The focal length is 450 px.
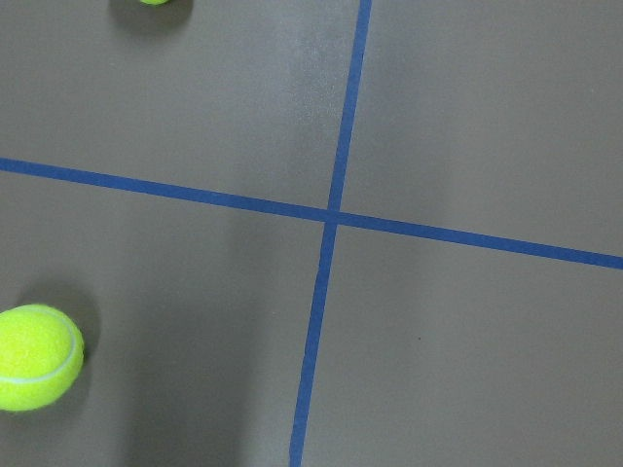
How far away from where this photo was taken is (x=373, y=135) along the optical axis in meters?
0.37

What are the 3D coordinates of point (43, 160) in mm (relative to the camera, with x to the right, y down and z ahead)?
(-214, -57, 357)

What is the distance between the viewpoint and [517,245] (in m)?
0.36

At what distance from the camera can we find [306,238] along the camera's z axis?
35.8cm

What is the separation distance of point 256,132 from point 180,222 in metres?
0.10

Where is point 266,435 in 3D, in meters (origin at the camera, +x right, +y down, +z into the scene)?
(-0.034, 0.154, 0.338)

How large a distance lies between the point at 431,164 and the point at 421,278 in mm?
94

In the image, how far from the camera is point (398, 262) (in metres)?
0.36

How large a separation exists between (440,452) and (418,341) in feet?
0.28

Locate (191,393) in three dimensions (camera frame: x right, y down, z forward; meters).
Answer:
(-0.091, 0.123, 0.340)

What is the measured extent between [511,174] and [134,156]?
307mm

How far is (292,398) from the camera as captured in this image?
0.34m

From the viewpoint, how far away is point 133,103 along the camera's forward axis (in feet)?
1.20

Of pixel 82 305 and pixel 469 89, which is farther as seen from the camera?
pixel 469 89

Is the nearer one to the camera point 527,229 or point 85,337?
point 85,337

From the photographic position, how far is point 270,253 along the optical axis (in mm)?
356

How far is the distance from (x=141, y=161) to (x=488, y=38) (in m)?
0.31

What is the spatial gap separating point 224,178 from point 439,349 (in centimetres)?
21.8

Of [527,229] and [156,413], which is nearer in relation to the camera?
[156,413]

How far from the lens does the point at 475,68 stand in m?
0.38

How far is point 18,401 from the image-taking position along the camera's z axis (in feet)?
0.92
